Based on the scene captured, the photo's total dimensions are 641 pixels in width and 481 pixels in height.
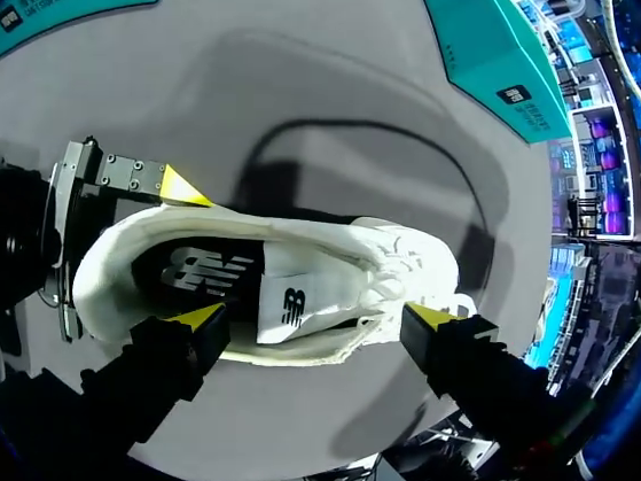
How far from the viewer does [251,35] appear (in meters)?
0.169

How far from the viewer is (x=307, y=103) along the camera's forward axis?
19.9 cm

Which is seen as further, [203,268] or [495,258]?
[495,258]

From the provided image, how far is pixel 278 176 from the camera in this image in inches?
7.70

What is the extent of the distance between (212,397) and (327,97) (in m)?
0.316

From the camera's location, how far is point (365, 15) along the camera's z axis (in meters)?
0.213

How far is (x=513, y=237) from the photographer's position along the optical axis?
0.368m

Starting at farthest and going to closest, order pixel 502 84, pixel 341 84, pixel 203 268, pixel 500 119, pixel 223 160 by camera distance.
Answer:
pixel 500 119
pixel 502 84
pixel 341 84
pixel 223 160
pixel 203 268

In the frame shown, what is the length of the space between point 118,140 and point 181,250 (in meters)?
0.121

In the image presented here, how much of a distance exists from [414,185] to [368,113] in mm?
94

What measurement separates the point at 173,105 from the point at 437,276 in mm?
268

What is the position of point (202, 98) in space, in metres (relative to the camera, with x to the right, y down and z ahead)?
(-0.101, -0.119, 0.163)

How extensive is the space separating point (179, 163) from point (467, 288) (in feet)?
1.266

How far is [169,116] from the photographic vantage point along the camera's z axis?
0.154 m

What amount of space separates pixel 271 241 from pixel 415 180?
0.657ft

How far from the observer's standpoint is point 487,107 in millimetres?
312

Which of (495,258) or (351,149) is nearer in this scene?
(351,149)

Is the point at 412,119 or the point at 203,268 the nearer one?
the point at 203,268

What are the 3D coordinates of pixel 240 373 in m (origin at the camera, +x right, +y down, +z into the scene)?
(-0.074, 0.127, 0.196)

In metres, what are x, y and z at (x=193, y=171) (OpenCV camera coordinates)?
(-0.101, -0.053, 0.169)

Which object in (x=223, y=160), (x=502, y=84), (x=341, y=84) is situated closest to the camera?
(x=223, y=160)

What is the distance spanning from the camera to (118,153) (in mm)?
140

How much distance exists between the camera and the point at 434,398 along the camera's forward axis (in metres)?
0.318
